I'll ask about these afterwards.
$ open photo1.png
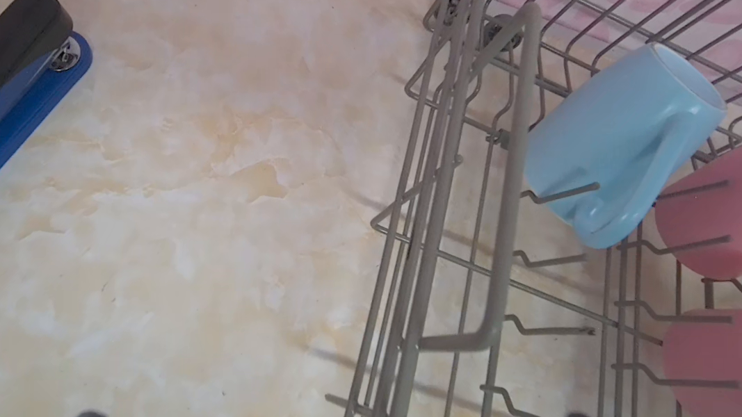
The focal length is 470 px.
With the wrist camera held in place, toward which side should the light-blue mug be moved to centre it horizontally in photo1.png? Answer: Left.
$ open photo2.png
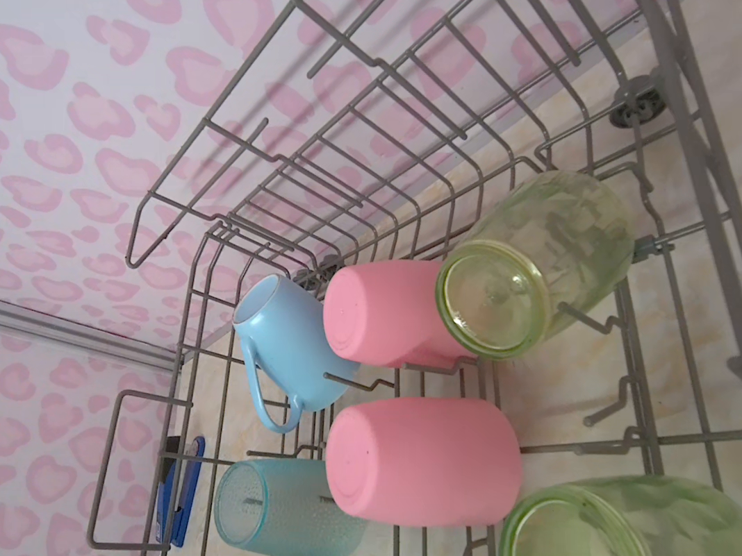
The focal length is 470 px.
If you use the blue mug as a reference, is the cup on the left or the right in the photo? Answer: Right.
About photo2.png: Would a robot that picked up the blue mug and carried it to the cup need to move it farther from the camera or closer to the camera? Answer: Closer.
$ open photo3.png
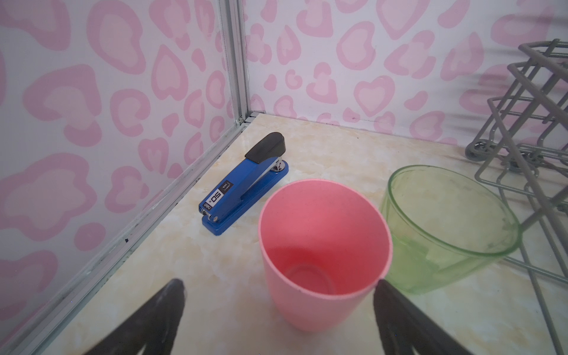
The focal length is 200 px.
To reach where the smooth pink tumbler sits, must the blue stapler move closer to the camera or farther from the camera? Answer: Closer.
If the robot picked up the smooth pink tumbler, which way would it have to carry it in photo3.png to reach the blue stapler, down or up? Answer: Up.
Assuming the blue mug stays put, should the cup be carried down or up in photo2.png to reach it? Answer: Up.
